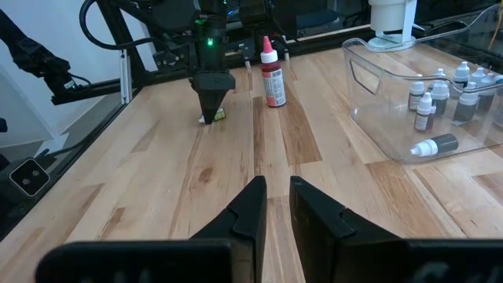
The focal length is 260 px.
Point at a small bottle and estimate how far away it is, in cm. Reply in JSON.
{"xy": [271, 66], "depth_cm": 42.7}
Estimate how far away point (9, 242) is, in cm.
30.6
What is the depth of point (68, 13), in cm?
221.9
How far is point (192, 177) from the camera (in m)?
0.34
